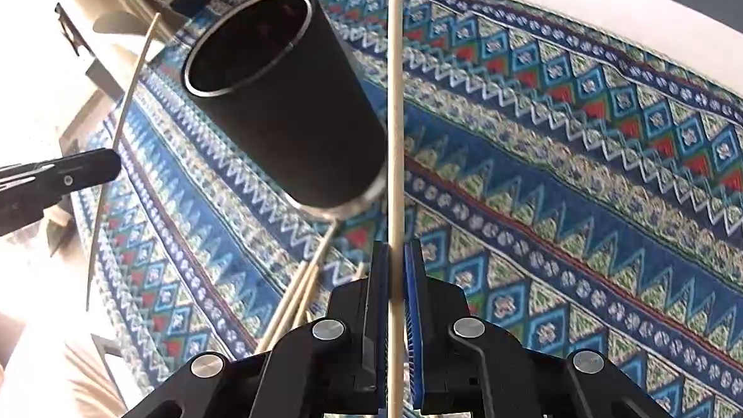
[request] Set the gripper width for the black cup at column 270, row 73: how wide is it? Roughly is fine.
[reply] About 96 mm.
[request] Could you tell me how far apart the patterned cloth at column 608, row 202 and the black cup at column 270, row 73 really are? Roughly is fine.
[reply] It's about 259 mm.
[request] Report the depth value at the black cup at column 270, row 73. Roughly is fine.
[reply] Maybe 210 mm.
